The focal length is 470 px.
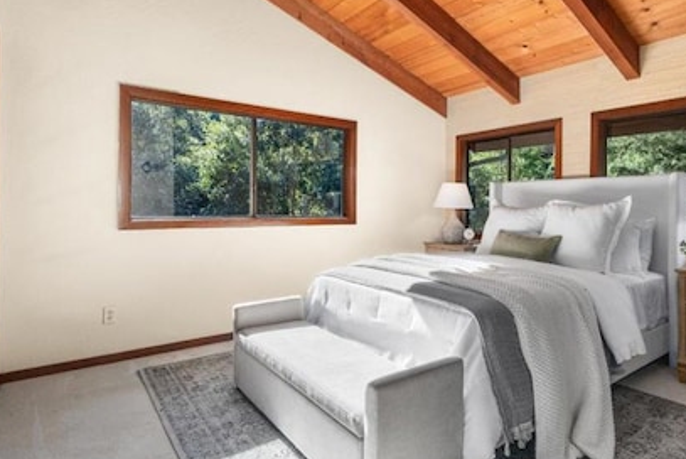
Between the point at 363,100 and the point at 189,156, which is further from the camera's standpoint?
the point at 363,100

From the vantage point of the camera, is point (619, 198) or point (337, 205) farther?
point (337, 205)

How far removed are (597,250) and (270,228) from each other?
2.60 metres

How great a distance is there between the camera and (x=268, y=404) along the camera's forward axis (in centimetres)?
242

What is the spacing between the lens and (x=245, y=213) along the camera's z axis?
4.12 metres

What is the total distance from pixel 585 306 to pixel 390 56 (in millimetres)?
3285

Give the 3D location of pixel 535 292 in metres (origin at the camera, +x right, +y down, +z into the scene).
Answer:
(0.88, 0.28, 2.07)

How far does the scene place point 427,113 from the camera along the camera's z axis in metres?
5.02

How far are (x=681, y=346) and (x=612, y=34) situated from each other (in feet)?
6.91

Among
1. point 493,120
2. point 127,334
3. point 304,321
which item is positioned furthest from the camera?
point 493,120

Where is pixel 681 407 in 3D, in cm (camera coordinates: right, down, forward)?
(182, 95, 238)

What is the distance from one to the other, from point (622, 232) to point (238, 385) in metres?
2.60

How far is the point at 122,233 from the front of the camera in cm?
362

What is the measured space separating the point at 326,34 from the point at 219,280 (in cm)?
234

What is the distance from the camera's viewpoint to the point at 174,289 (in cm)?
381

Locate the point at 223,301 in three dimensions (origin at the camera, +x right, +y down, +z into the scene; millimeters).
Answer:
(-909, 546, 3999)

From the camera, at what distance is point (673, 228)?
9.64ft

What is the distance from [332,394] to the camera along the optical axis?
1.90 metres

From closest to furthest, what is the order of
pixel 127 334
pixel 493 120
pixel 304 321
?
pixel 304 321 < pixel 127 334 < pixel 493 120

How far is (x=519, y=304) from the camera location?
198 cm

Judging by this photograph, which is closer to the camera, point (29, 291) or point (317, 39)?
point (29, 291)

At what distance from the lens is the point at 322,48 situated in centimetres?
431

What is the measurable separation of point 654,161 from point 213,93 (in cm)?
350
